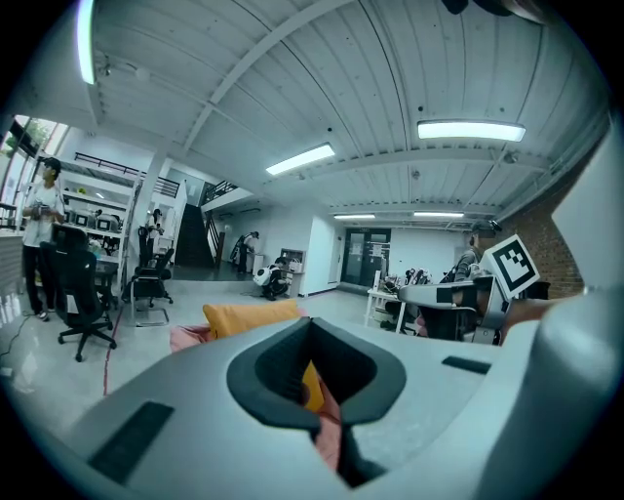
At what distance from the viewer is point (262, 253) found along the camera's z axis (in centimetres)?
488.8

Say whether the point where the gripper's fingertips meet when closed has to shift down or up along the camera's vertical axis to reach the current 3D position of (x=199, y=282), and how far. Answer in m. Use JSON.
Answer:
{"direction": "down", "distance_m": 0.703}

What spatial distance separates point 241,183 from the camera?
3107 millimetres

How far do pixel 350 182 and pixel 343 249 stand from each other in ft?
10.46

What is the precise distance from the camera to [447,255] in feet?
12.88

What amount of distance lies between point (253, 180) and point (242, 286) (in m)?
2.69

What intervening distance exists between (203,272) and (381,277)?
4198 mm

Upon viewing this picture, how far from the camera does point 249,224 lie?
5490 millimetres

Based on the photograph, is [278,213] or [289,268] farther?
[278,213]

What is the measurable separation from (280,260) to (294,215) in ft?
4.76

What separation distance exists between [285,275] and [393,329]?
9.231 feet

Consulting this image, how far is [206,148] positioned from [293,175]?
182.6 centimetres

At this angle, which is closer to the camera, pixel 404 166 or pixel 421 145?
pixel 421 145

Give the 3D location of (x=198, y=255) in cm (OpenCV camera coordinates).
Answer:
(-377.5, 27.2, 424.3)

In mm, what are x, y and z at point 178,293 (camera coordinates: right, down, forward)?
(-2629, 923, 2280)

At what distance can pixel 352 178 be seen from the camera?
109.19 inches

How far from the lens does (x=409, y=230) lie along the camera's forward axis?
4633 mm

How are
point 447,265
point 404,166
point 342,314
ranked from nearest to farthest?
point 404,166
point 342,314
point 447,265

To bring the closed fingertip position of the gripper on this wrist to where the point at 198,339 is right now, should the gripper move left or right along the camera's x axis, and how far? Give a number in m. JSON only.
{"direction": "left", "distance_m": 0.370}

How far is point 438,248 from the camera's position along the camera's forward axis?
4106 millimetres

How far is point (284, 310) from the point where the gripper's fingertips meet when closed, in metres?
0.49

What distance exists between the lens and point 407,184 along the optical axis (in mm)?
2543

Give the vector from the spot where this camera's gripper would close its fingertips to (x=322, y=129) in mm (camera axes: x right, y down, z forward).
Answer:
(148, -1645, 1559)

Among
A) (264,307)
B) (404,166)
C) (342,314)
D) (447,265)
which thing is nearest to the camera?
(264,307)

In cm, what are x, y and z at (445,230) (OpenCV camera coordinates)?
(465.1, -56.6, 402.9)

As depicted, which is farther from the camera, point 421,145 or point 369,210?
point 369,210

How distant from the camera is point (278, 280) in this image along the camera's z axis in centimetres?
329.7
